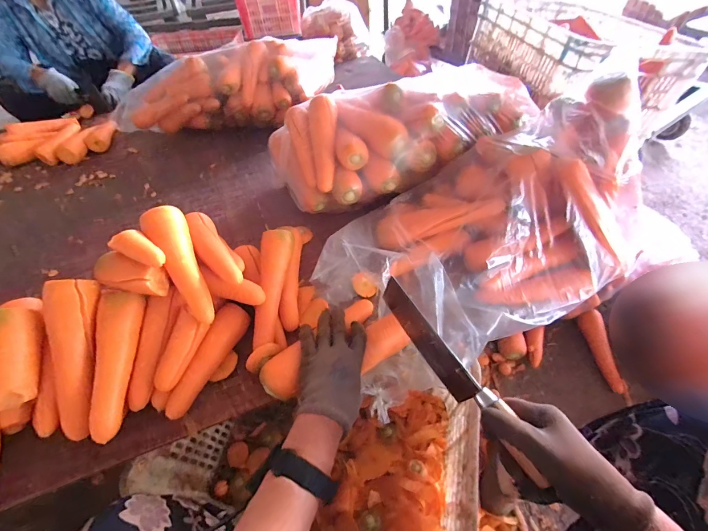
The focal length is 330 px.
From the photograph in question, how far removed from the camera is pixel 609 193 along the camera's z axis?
504 mm

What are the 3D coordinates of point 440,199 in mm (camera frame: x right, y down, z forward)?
(163, -124, 622)

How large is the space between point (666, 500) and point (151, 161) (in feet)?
3.812

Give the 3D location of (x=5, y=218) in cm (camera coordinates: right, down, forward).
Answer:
(-81.6, -11.0, 77.6)

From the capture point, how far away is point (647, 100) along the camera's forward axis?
756mm

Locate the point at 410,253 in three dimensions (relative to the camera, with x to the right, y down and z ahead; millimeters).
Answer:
(97, -20, 570)

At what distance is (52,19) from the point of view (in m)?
1.122

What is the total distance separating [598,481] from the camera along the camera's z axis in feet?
0.959

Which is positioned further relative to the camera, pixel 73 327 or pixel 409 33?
pixel 409 33

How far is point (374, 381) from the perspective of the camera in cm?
57.5

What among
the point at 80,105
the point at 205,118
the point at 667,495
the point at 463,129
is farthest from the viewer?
the point at 80,105

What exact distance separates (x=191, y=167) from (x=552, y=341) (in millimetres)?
1055

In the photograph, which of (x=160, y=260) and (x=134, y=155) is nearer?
(x=160, y=260)

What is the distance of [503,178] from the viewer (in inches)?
21.50

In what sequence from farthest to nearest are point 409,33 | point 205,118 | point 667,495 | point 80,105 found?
point 409,33 → point 80,105 → point 205,118 → point 667,495

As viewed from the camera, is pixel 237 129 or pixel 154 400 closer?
pixel 154 400

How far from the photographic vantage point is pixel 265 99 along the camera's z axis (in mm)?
897

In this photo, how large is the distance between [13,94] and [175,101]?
74.0 cm

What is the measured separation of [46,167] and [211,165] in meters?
0.434

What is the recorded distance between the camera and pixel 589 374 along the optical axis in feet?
2.680

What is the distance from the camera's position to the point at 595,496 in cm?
29.2

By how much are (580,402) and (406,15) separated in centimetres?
174.5

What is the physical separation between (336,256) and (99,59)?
1.378m
